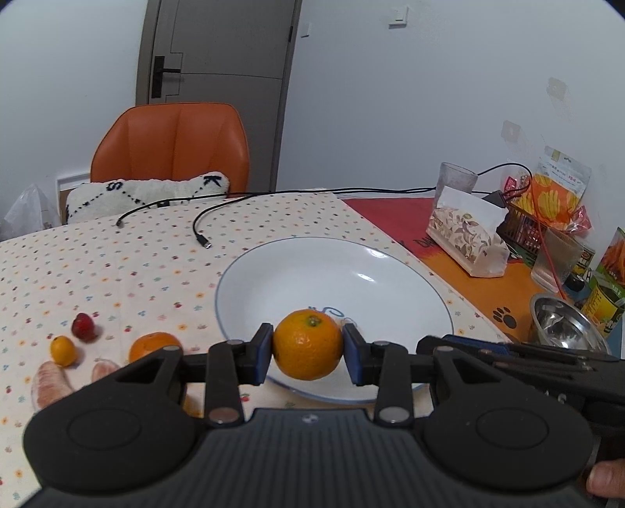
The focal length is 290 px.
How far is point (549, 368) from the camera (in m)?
0.089
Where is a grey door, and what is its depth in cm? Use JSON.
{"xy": [219, 78], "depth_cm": 132.1}
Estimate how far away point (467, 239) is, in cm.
39.4
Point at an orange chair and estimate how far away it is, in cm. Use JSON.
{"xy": [172, 145], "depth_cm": 72.9}
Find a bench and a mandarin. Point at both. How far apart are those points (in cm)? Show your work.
Bench: at (98, 266), depth ≈ 28.1 cm
Mandarin: at (308, 344), depth ≈ 12.7 cm
Offset across the image ≈ 25.5 cm
Depth offset = 28.1 − 12.7 = 15.4 cm
Total distance = √(offset across the image² + depth offset²) = √(25.5² + 15.4²) = 29.8 cm
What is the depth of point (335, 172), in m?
1.322
